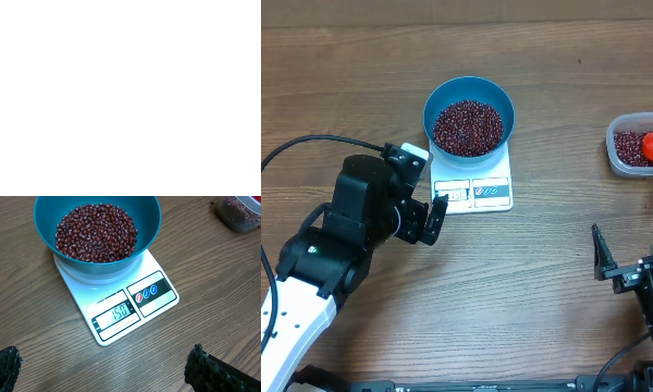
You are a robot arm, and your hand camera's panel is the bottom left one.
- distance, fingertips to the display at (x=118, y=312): 17.4 centimeters
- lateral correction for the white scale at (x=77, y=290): left
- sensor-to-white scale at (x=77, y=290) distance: 27.3 centimeters
